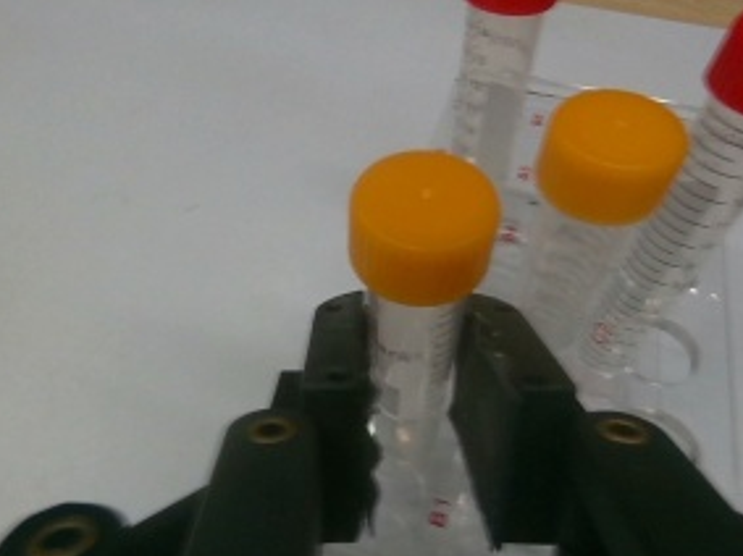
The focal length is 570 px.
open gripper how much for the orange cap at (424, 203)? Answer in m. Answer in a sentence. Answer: The physical width of the orange cap at (424, 203) comes out to 0.016 meters.
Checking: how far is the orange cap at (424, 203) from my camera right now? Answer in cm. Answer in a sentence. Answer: Relative to the camera, the orange cap at (424, 203) sits at a depth of 6.4 centimeters.
